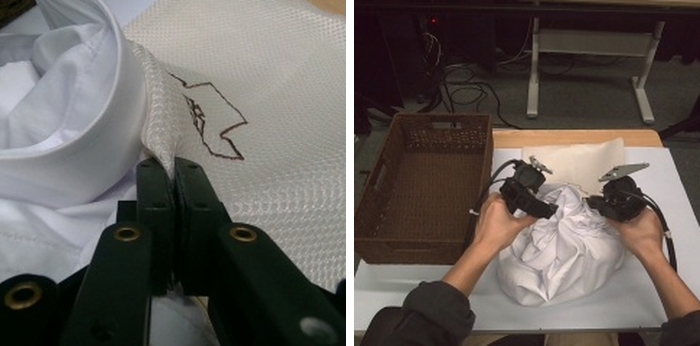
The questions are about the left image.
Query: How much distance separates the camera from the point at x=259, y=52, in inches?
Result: 11.2 in
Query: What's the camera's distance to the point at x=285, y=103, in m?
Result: 0.263 m
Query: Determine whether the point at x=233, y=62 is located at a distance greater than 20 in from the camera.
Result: nope
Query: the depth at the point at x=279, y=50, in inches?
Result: 11.4 in
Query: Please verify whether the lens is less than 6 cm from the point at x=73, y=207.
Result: nope
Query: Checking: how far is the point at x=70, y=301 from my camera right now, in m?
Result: 0.060 m
